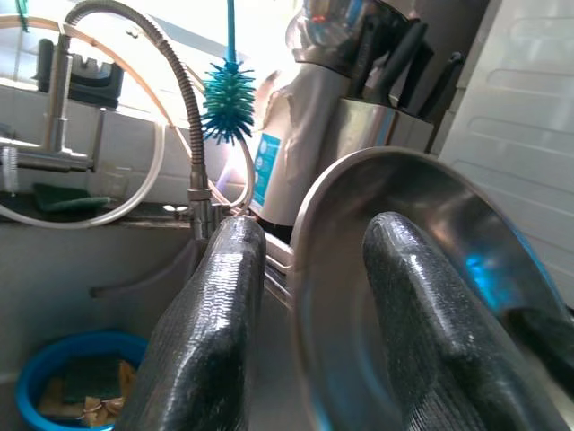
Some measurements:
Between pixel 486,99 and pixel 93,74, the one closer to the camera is pixel 93,74.
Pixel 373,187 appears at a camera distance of 183 millimetres.
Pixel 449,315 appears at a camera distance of 61 millimetres.
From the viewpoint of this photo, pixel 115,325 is 497 millimetres away.
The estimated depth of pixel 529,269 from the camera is 206 millimetres.
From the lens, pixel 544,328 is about 187 millimetres away.
